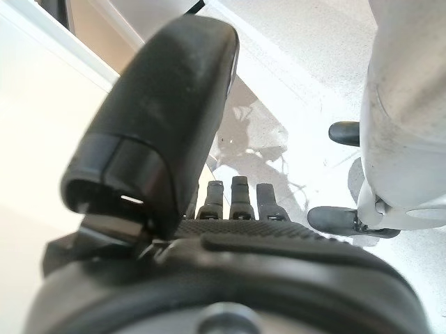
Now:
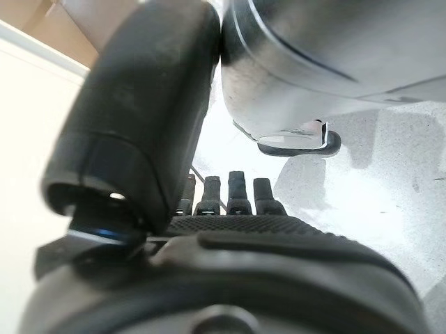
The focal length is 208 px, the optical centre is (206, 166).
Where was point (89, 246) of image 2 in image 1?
moved
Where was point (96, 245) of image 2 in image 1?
moved
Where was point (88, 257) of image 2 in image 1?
on the gripper
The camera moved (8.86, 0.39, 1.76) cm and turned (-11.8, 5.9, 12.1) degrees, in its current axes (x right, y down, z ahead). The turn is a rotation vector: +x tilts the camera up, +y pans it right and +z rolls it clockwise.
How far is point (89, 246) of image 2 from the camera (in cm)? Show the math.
In image 1: it moved, so can't triangulate
Depth by eye ≈ 5.4 cm
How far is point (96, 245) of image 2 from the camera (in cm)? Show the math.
In image 1: it moved, so can't triangulate
Depth by eye ≈ 5.4 cm
